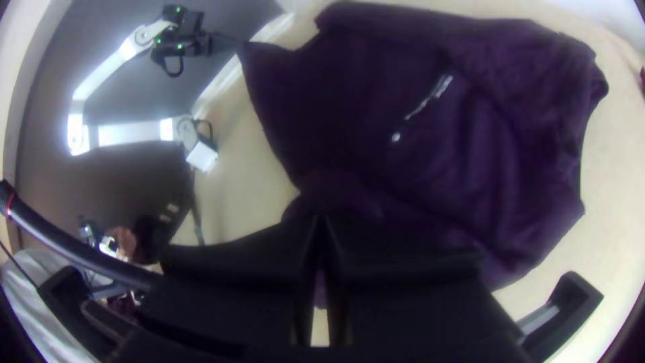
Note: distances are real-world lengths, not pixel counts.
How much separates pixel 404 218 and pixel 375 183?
48 millimetres

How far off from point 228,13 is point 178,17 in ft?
3.02

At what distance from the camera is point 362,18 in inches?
16.27

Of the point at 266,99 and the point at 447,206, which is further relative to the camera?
the point at 266,99

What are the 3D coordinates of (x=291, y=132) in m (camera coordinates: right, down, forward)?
(-0.049, -0.035, 0.363)

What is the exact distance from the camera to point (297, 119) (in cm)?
37.4

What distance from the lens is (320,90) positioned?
38.3cm

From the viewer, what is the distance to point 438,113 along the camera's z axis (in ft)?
0.74

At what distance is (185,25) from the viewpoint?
14.02 inches

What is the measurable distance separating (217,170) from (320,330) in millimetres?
388

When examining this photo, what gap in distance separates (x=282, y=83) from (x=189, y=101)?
0.85m

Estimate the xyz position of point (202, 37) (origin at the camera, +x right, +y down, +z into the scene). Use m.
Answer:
(-0.244, -0.237, 0.377)

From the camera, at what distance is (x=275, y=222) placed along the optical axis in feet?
0.97

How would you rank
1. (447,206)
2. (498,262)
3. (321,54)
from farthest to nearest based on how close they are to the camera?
(321,54)
(447,206)
(498,262)

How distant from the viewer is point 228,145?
1.605ft

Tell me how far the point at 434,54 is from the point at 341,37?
9.02 inches

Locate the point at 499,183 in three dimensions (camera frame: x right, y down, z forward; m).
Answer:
(0.154, 0.026, 0.157)

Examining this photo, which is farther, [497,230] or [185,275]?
[497,230]

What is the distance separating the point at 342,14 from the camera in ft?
1.49

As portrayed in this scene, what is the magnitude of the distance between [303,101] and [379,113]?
164 millimetres

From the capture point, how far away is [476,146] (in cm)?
18.5

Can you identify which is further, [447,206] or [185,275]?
[447,206]

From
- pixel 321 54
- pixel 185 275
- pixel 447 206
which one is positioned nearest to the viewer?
pixel 185 275
